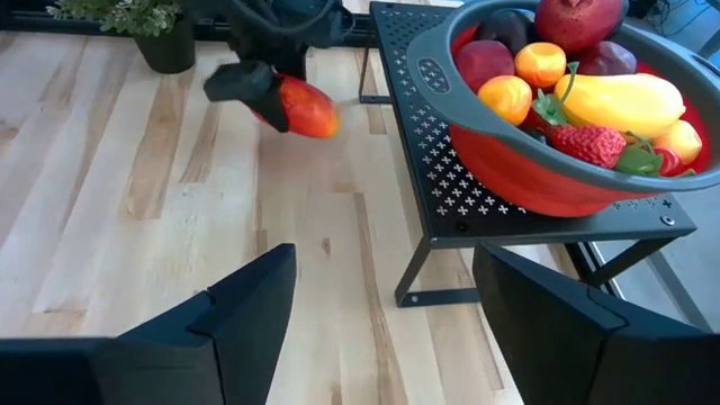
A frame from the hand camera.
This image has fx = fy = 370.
- Tell me how the hand must move, in its own frame, to be at the red fruit seen at (593, 144). (in cm)
- 11.3 centimetres to the right, 1.6 centimetres up and 9.3 centimetres forward
